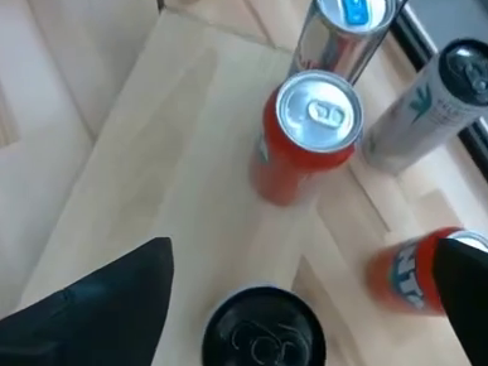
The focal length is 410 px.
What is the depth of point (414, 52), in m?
0.461
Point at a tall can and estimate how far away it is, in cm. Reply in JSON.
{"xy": [460, 83], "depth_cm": 28.5}
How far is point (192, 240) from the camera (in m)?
0.337
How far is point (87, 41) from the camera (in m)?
0.422
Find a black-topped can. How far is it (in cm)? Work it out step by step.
Pixel: (265, 337)
Endpoints: (202, 352), (325, 352)
Size in pixels = 325 - 202 = 123 px
Real size ~ 5.4 cm
Distance from the camera = focal length * real size / size in pixels = 410 * 5.4 / 123 = 18.0 cm
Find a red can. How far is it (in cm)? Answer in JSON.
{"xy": [401, 287], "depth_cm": 31.8}
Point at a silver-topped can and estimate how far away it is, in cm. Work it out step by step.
Pixel: (354, 3)
Endpoints: (306, 14), (381, 41)
Size in pixels = sqrt((381 - 306)**2 + (41 - 14)**2) = 80 px
Real size ~ 5.2 cm
Distance from the camera = focal length * real size / size in pixels = 410 * 5.2 / 80 = 26.6 cm
